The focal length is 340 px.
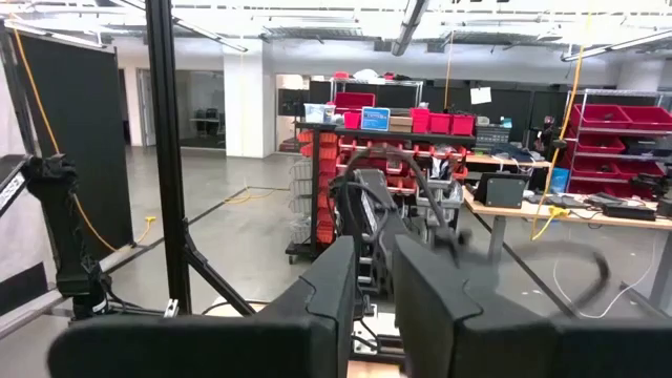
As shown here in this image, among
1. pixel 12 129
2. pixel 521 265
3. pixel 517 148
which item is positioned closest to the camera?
pixel 12 129

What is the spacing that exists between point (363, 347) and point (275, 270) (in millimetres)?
2225

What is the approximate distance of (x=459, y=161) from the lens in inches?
89.70

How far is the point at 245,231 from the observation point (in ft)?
12.094

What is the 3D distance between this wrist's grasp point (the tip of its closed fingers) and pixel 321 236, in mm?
2914

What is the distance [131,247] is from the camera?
10.816 feet

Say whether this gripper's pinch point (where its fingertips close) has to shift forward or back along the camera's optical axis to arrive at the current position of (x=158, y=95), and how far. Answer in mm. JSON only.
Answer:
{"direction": "forward", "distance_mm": 533}

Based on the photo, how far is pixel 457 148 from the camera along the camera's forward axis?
2.263 meters

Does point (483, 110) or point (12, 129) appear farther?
point (483, 110)

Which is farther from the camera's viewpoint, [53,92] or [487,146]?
[487,146]

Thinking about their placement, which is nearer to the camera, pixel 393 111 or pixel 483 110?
pixel 393 111

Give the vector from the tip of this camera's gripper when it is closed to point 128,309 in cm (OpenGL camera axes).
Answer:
(-54.8, -28.6, -74.8)

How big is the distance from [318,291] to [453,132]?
2.343 metres

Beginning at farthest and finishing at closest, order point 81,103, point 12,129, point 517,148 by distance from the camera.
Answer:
1. point 517,148
2. point 81,103
3. point 12,129

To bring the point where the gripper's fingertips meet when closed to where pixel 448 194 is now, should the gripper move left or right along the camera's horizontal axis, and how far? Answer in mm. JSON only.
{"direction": "right", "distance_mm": 750}

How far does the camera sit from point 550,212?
7.156 ft

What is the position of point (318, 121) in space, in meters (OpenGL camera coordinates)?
(-0.161, 0.600, -2.911)

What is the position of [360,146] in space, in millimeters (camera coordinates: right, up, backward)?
(162, 308, -2346)

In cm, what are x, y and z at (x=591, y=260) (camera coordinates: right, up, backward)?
(255.5, -70.5, -334.0)

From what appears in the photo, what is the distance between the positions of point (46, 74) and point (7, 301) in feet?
4.825

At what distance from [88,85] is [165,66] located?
8.480 feet

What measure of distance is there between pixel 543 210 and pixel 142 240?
142.41 inches

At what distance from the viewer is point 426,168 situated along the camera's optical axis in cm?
230.0

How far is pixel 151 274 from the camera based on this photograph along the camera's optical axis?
284.7cm

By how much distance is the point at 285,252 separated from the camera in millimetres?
3173

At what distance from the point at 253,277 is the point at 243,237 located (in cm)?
85.6

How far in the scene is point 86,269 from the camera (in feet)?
2.487
